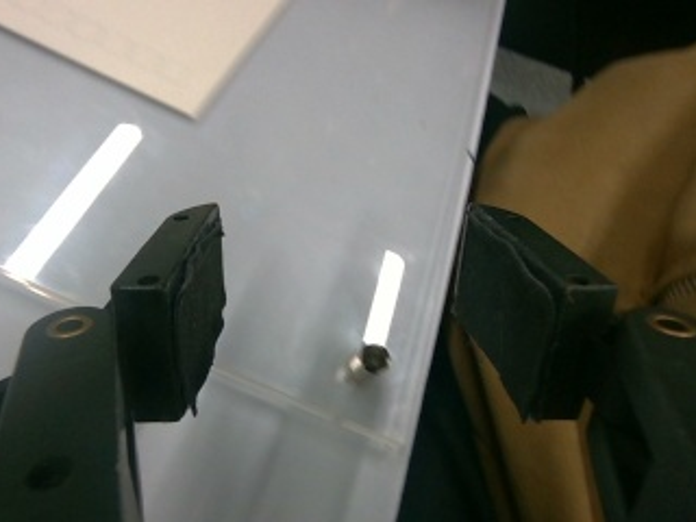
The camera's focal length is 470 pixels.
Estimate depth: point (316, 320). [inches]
5.0 inches.
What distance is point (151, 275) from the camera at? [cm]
6.6 centimeters.
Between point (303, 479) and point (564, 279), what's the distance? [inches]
2.8 inches.
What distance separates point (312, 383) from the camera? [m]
0.118 meters.
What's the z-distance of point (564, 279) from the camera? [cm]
7.0 centimeters.
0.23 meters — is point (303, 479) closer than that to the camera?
Yes.
